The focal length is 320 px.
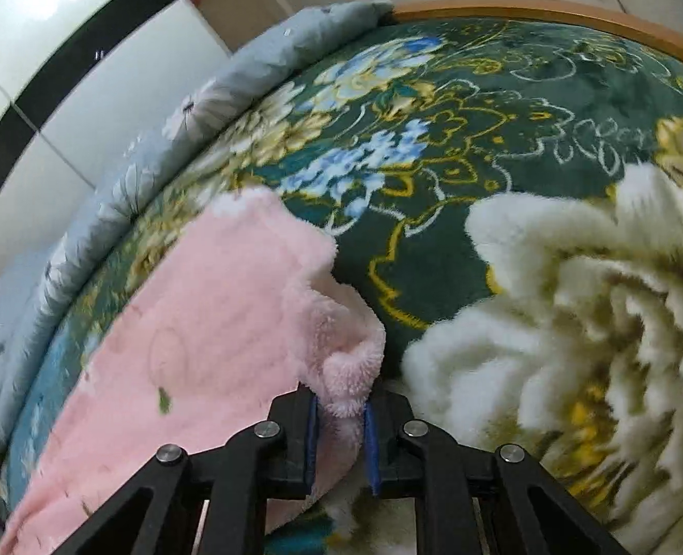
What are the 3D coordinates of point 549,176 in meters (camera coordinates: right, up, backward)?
(0.107, 0.053, -0.131)

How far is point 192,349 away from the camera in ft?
0.477

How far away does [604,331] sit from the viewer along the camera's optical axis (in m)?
0.087

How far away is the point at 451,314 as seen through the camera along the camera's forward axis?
12.3 centimetres

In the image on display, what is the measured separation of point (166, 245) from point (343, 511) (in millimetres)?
315

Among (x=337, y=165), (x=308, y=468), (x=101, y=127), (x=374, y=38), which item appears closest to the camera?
(x=308, y=468)

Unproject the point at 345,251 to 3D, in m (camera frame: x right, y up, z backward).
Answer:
(0.002, 0.014, -0.173)

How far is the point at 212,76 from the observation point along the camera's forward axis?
45.2cm

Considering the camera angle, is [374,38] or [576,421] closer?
[576,421]

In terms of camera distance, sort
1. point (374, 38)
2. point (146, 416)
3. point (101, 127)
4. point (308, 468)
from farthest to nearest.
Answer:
1. point (101, 127)
2. point (374, 38)
3. point (146, 416)
4. point (308, 468)

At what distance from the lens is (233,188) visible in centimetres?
30.0

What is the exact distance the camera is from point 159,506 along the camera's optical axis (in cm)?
4.6

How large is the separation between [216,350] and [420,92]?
0.817ft

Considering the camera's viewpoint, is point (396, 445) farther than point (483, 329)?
No

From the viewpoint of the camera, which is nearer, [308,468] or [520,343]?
[308,468]

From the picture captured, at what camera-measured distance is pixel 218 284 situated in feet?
0.505

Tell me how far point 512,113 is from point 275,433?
0.217 meters

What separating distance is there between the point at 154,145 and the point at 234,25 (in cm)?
294.4

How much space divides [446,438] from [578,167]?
0.148 metres

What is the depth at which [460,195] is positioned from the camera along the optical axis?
15.3 cm

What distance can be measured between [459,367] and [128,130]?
185.2 centimetres

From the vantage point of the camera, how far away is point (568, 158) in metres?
0.129

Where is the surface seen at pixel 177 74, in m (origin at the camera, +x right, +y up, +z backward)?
(-0.861, 1.091, -1.266)
